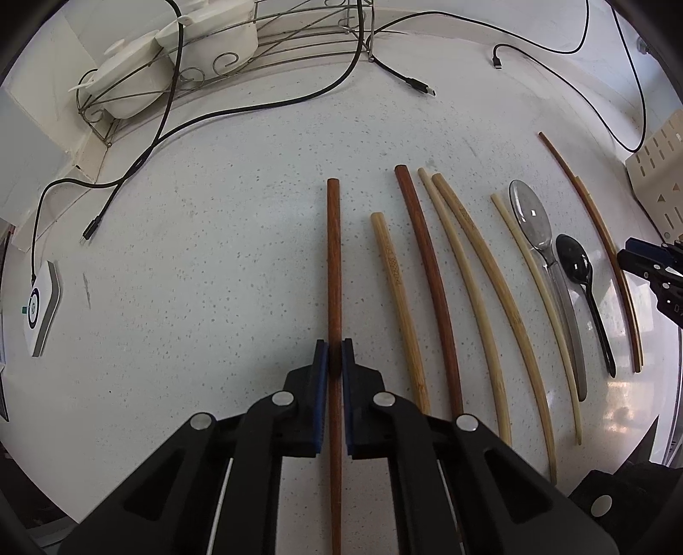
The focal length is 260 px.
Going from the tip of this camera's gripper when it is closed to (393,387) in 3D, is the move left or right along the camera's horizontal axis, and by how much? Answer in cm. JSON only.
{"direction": "right", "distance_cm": 2.8}

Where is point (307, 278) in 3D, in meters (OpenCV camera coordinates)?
(-0.016, -0.004, 0.139)

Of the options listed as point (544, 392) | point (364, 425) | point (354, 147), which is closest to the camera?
point (364, 425)

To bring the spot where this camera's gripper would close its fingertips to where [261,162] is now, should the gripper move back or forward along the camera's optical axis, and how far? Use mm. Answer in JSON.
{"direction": "forward", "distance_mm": 28}

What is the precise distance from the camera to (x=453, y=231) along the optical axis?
0.14m

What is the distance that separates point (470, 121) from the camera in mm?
166

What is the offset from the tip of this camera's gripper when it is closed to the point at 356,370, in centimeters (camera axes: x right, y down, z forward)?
(0.7, -0.4, -3.8)

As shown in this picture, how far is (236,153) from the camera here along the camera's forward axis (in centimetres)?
16.2

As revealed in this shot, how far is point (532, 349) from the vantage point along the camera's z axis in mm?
125

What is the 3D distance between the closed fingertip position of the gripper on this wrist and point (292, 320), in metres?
0.03

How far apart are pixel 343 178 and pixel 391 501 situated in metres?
0.20

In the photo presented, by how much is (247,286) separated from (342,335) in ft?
0.19

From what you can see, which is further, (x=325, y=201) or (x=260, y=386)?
(x=325, y=201)

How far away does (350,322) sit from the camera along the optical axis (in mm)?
134

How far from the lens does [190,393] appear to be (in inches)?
4.97

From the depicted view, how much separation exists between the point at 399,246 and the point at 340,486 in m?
0.14

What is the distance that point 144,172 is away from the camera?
165 millimetres

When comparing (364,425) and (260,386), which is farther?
(260,386)

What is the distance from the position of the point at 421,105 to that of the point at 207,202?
0.596 feet

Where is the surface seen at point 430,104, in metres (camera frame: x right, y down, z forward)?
(0.077, -0.152, 0.170)

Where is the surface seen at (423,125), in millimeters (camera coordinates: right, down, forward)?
(65, -122, 164)

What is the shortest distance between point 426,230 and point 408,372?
0.257 feet

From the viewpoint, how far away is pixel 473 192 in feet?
0.49

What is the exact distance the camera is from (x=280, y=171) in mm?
156

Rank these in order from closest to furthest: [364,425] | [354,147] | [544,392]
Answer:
[364,425], [544,392], [354,147]

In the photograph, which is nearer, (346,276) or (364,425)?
(364,425)

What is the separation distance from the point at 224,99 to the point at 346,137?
133 millimetres
